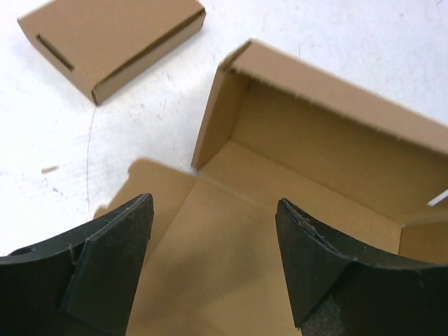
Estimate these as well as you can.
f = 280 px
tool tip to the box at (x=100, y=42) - 7 in.
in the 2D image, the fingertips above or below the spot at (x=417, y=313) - Above.
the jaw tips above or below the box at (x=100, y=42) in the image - Below.
